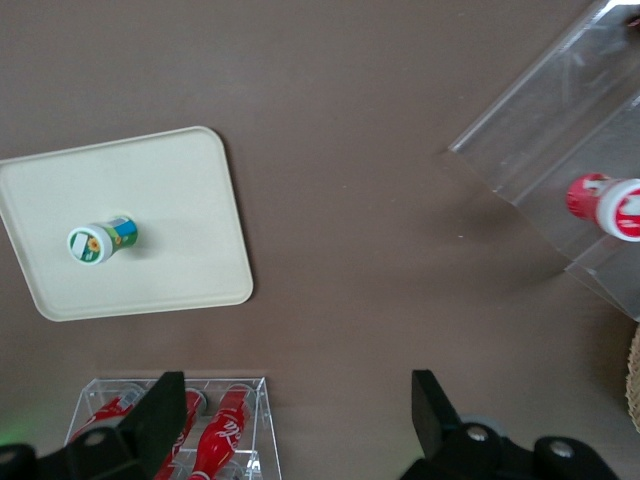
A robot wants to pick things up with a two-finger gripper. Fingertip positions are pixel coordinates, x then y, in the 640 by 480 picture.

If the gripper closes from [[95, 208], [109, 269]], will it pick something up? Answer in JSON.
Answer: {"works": true}

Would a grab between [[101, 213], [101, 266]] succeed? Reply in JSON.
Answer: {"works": true}

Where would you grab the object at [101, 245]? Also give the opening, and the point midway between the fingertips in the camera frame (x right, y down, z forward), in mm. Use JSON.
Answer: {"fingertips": [[87, 215], [113, 264]], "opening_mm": 75, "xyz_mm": [-314, 0, 536]}

